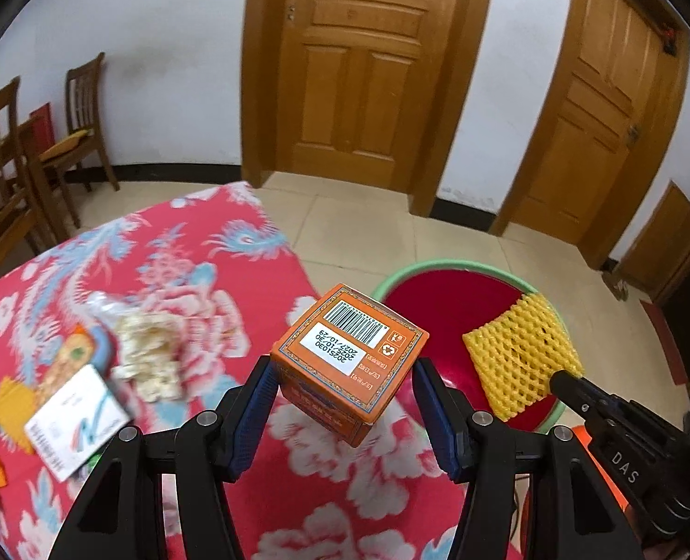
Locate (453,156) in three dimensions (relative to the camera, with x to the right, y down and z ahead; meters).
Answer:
(0.490, -0.564, 1.153)

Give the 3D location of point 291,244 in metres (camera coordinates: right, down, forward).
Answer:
(-0.216, -0.144, 1.139)

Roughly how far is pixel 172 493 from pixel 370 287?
93.7cm

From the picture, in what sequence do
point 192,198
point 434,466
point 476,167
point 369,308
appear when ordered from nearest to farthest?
point 369,308 < point 434,466 < point 192,198 < point 476,167

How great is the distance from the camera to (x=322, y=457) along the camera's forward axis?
0.524 feet

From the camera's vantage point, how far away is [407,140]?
4.364ft

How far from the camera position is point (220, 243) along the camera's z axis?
0.288 metres

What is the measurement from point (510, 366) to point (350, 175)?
1.485 metres

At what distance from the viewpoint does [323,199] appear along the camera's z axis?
139.3 cm

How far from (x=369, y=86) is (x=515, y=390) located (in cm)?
141.8

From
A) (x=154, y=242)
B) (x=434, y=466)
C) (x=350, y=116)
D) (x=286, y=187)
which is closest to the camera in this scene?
(x=434, y=466)

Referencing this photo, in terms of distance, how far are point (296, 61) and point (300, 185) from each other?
2.226 feet

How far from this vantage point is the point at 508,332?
0.598 ft

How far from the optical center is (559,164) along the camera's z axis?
119.4cm

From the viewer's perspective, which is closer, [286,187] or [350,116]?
[350,116]

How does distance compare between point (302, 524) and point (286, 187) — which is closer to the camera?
point (302, 524)

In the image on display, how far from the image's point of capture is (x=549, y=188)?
1.311 m

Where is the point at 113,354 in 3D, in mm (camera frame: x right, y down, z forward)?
(-194, 60, 175)

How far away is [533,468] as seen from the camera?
0.054 m

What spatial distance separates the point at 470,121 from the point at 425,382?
127.9 centimetres

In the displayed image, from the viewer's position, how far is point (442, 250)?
48.69 inches

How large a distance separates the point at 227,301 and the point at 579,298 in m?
1.657

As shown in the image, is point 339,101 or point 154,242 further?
point 339,101
